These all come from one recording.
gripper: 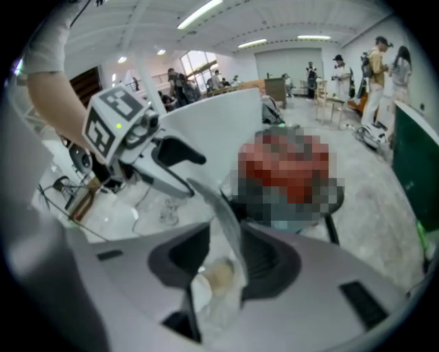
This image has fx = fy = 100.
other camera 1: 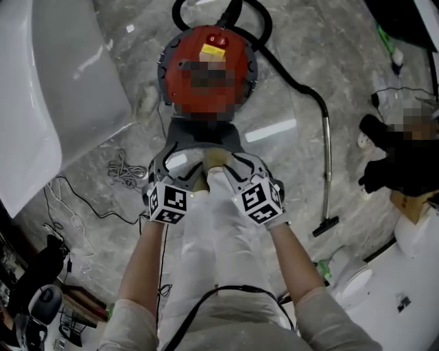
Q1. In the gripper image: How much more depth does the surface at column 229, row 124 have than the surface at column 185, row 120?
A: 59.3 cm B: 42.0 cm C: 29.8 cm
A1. C

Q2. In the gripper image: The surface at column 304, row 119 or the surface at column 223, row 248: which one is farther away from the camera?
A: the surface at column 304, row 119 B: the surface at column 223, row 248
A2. A

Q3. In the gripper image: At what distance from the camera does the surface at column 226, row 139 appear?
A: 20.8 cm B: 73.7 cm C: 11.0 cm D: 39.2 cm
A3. B

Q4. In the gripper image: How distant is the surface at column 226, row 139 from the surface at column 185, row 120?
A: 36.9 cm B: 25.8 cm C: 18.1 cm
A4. A

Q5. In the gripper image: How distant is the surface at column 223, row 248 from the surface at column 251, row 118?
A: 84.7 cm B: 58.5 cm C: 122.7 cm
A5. C

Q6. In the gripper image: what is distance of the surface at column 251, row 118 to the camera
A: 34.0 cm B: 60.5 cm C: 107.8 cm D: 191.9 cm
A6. C

